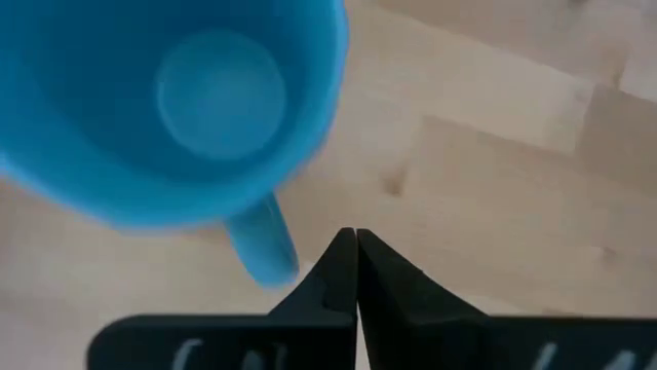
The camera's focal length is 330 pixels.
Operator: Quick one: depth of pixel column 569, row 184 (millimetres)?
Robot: 198 millimetres.
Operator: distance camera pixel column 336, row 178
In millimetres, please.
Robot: 180 millimetres.
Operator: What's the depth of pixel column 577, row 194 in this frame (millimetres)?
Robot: 199 millimetres.
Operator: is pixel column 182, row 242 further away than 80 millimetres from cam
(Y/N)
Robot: Y.
